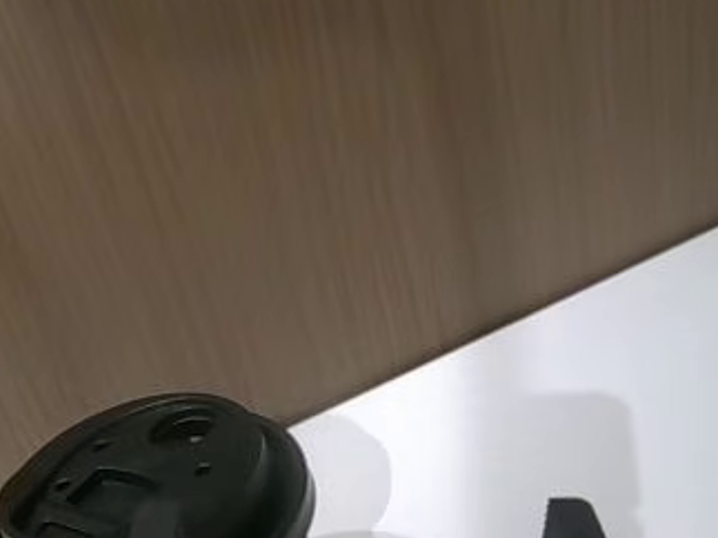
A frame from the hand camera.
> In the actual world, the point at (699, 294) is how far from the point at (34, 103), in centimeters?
The point at (699, 294) and the point at (34, 103) are 33.1 centimeters apart.
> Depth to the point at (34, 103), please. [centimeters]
The point at (34, 103) has a depth from the camera of 32.5 centimeters.
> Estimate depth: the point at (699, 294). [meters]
Relative to the camera, the point at (699, 294) sits at a depth of 0.456 meters.
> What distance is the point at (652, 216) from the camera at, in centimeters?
Looking through the camera, the point at (652, 216) is about 49.6 centimeters away.
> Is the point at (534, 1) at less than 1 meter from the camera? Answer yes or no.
Yes
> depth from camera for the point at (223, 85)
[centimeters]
In camera coordinates, the point at (223, 85) has a depth of 35.8 centimeters.
